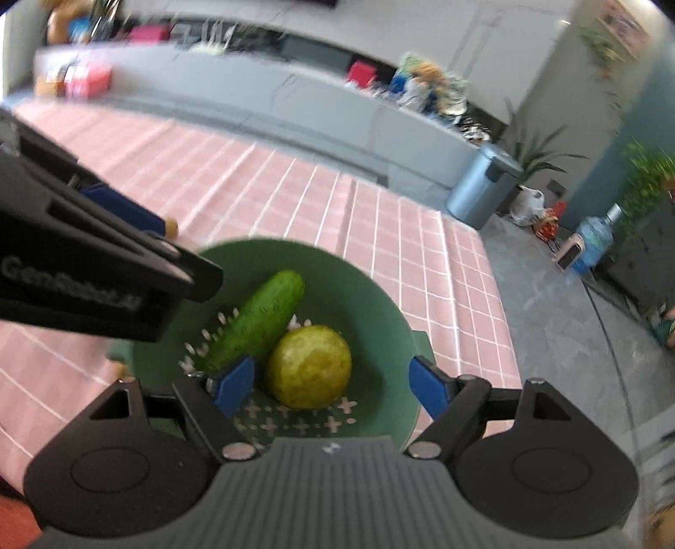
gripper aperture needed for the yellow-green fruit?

approximately 2.4 inches

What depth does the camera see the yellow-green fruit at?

approximately 8.4 inches

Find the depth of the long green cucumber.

approximately 8.7 inches

